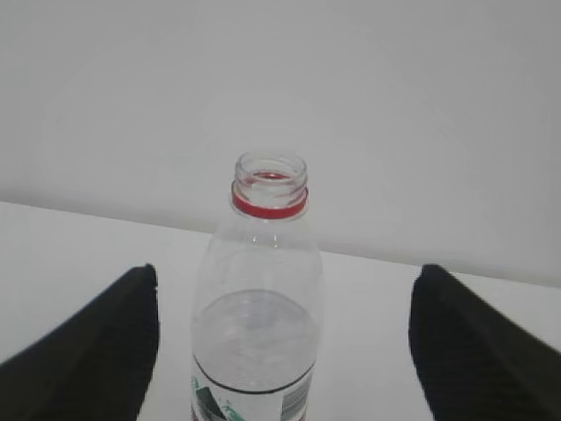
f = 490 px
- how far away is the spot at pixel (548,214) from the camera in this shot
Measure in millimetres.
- 476 millimetres.
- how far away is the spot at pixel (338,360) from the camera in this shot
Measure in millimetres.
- 397 millimetres.
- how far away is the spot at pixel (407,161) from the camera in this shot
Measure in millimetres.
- 462 millimetres.
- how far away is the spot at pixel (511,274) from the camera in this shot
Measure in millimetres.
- 521 millimetres.
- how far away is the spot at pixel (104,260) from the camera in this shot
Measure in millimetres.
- 473 millimetres.
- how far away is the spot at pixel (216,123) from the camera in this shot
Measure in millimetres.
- 466 millimetres.
